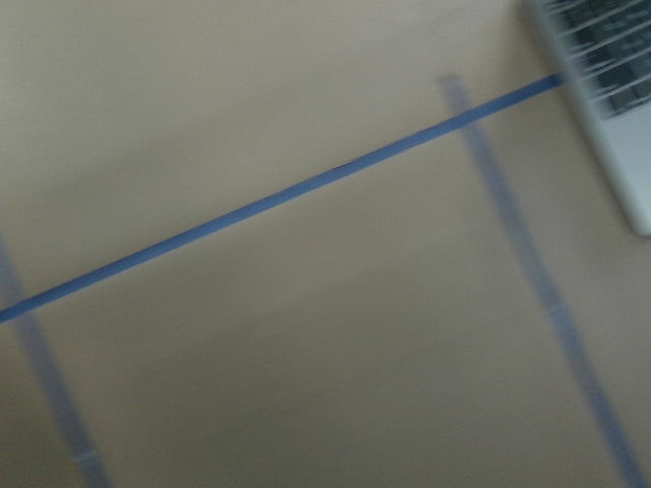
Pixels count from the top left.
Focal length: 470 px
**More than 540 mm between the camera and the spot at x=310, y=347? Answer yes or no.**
No

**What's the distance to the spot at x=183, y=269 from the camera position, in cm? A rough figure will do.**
Approximately 40 cm.

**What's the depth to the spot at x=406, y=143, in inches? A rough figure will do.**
It's roughly 15 in from the lens.

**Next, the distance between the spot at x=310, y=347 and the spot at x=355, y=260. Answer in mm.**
About 80 mm, straight-line.

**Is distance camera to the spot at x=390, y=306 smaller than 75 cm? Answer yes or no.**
Yes

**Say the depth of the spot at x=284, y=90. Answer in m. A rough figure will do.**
I'd say 0.39 m.

